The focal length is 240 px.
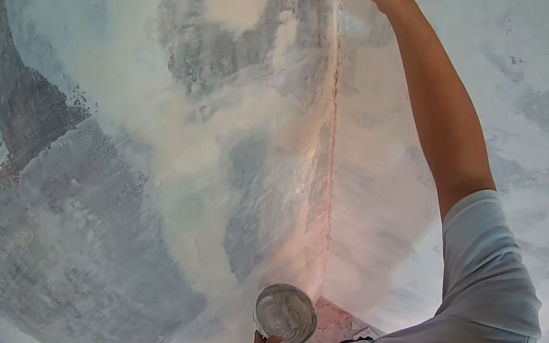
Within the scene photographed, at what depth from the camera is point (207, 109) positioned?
28.6 cm

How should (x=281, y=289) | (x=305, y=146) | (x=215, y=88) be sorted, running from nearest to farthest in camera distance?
(x=215, y=88) → (x=305, y=146) → (x=281, y=289)

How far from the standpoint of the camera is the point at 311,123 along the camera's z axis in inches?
19.35

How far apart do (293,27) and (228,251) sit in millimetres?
427

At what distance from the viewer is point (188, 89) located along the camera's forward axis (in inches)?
9.94

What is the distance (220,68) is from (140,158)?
146 mm

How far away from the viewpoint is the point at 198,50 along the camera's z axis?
235 millimetres

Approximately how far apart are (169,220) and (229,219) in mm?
128

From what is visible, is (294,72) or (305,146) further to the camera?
(305,146)

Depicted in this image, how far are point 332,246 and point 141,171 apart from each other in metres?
0.805

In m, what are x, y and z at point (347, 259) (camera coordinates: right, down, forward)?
(0.280, 0.351, 0.858)

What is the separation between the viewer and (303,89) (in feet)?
1.388

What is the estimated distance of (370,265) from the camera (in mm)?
777

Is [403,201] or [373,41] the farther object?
[403,201]

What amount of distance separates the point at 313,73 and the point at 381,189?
0.341 m

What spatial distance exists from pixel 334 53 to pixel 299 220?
440mm

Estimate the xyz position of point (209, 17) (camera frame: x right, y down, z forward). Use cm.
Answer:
(-8.0, -17.3, 22.2)

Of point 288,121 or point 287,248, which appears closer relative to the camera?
point 288,121

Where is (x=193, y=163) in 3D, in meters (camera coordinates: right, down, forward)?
(-0.109, -0.010, 0.306)

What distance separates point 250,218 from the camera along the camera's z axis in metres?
0.470

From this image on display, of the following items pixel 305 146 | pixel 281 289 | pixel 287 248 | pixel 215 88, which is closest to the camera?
pixel 215 88

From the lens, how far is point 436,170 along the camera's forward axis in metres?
0.259

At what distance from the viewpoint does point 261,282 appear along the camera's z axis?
2.055 ft
